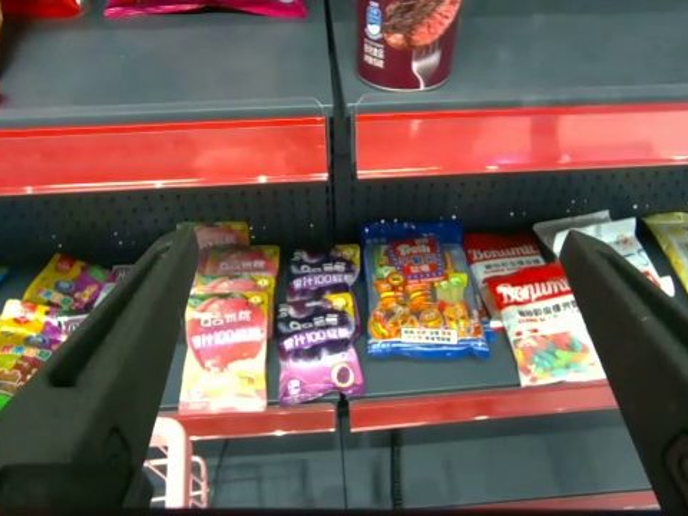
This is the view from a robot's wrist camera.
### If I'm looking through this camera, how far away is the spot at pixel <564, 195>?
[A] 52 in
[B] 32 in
B

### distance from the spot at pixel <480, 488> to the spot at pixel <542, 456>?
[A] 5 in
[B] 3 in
A

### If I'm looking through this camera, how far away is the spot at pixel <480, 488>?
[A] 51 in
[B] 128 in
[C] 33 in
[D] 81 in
C

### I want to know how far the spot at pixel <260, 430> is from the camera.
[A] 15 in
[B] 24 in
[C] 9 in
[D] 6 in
B

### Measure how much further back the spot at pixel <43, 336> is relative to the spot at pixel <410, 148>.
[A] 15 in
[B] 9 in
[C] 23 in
A

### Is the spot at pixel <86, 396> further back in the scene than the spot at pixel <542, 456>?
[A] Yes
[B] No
B

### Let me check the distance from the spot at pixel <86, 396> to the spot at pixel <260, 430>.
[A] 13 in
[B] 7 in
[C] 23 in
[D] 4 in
C

